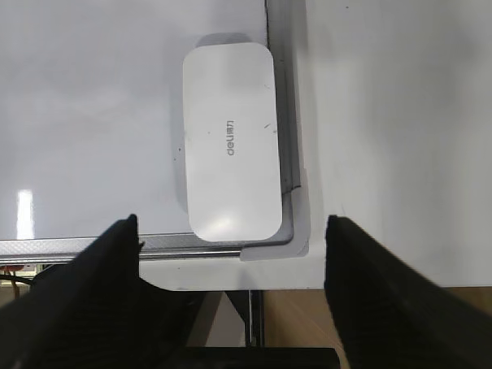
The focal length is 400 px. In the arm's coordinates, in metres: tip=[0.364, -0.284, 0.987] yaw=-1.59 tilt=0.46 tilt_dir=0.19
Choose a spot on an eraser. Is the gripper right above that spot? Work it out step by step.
Eraser: at (232, 167)
Going straight down, the gripper lands at: (248, 202)
Error right in the image ≈ -0.010 m
Error up in the image ≈ 0.023 m
Image right, in the arm's axes = (cos(yaw), sin(yaw)) = (cos(-1.59), sin(-1.59)) = (-0.019, -1.000)
Image up, in the arm's axes = (-sin(yaw), cos(yaw)) = (1.000, -0.019)
Move = error right * image right + error up * image up = -0.010 * (-0.019, -1.000) + 0.023 * (1.000, -0.019) = (0.023, 0.010) m
New position = tip + move = (0.364, -0.284) + (0.023, 0.010) = (0.387, -0.274) m
Length of the move = sqrt(0.023^2 + 0.010^2) = 0.025 m
Lined up (within 0.02 m)? 0.025 >= 0.02, so no
